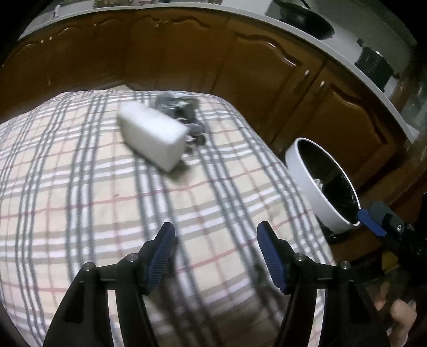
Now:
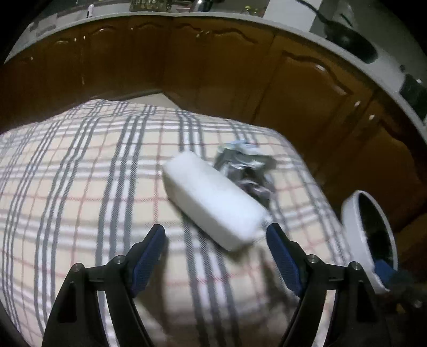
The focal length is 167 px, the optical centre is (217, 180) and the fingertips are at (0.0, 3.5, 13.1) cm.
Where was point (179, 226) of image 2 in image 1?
[129, 157]
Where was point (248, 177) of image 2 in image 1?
[180, 116]
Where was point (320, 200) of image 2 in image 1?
[255, 139]
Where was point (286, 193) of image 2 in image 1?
[222, 135]
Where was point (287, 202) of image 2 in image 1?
[222, 141]
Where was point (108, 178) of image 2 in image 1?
[79, 137]
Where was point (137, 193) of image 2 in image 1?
[100, 142]
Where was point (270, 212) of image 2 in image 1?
[205, 146]
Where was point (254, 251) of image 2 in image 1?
[191, 174]
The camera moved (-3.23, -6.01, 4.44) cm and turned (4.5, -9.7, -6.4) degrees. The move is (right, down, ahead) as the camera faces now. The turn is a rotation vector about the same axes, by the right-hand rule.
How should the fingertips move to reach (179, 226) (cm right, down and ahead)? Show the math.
Match in image 1: (129, 157)
Lens distortion: too large to triangulate
Estimated depth ≈ 13.9 cm
Right of the camera ≈ -3.3 cm
Down from the camera ≈ 4.0 cm
Offset = (right, down, depth) − fingertips = (-3.3, 4.0, 13.9) − (0.0, 3.5, 13.1) = (-3.3, 0.5, 0.8) cm
Between the fingers? maybe
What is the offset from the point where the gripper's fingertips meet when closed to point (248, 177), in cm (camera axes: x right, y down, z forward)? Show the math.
Match in image 1: (180, 116)
Lens distortion: too large to triangulate
Estimated depth ≈ 14.2 cm
Right of the camera = (x − centre x) × depth ÷ focal length = (248 − 217) × 14.2 ÷ 167 = 2.6 cm
Down from the camera = (y − centre y) × depth ÷ focal length = (177 − 180) × 14.2 ÷ 167 = -0.3 cm
Offset = (right, down, depth) − fingertips = (2.6, -0.3, 14.2) − (0.0, 3.5, 13.1) = (2.6, -3.8, 1.1) cm
Between the fingers? no
